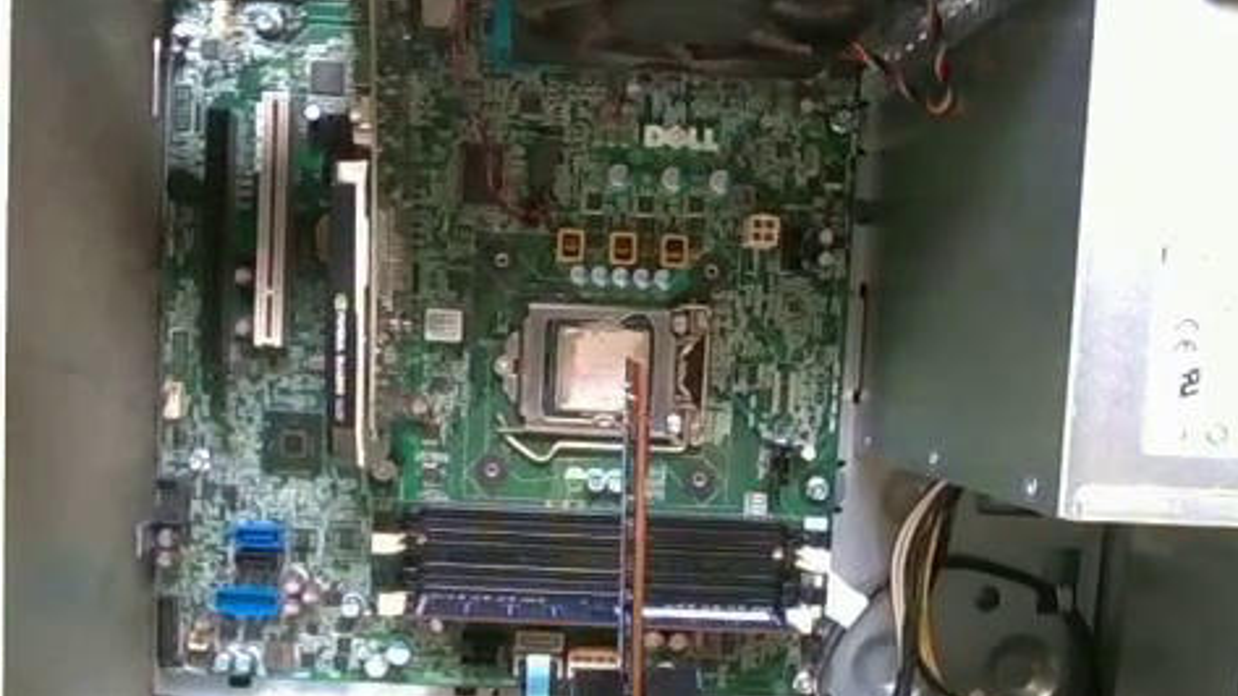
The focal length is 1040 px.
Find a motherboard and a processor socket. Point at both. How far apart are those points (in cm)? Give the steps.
Motherboard: pixel (435, 239), depth ≈ 36.9 cm
Processor socket: pixel (564, 362), depth ≈ 36.8 cm
Difference in the image plane ≈ 6.3 cm
Depth difference = 36.9 - 36.8 = 0.1 cm
Total distance = sqrt(difference in the image plane^2 + depth difference^2) = sqrt(6.3^2 + 0.1^2) = 6.3 cm
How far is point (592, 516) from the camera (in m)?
0.37
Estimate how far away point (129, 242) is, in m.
0.34
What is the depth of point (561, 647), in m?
0.37
